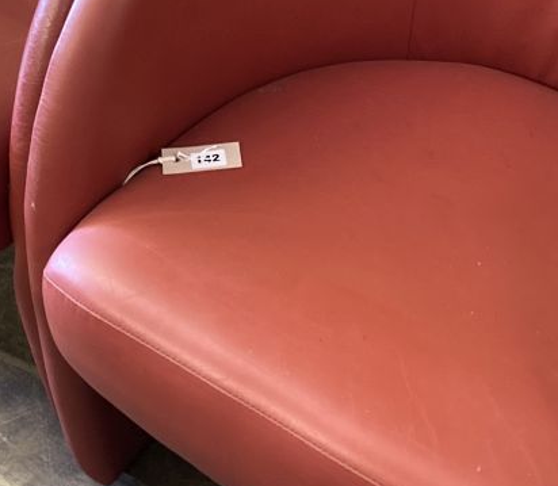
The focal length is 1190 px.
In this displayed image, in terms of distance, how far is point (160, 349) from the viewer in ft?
3.50

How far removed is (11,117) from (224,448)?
17.7 inches

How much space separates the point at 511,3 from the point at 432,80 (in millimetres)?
120

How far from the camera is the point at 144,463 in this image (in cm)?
148

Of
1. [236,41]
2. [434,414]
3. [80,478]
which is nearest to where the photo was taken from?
[434,414]

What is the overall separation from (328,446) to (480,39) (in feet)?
1.71

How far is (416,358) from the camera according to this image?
3.39ft

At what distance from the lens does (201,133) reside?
1.25 m

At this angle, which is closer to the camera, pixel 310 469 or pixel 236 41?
pixel 310 469

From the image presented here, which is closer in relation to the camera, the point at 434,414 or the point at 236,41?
the point at 434,414

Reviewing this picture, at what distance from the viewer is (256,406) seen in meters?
1.02

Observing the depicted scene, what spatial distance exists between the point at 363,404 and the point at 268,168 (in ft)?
0.97

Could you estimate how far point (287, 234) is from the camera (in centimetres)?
113

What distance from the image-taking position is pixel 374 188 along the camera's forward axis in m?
1.17

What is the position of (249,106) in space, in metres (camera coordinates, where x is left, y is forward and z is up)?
(0.03, 1.27, 0.15)

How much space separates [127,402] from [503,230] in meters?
0.39

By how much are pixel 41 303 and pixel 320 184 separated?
33cm

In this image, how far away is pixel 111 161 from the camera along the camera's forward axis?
1.17 meters

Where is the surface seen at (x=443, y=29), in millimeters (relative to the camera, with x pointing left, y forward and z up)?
(-180, 1290, 234)

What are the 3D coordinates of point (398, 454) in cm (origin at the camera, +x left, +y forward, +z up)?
(-10, 97, -17)

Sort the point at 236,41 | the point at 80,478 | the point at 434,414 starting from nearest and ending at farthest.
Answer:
the point at 434,414, the point at 236,41, the point at 80,478

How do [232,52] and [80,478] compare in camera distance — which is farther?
[80,478]

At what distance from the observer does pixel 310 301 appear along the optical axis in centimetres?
107
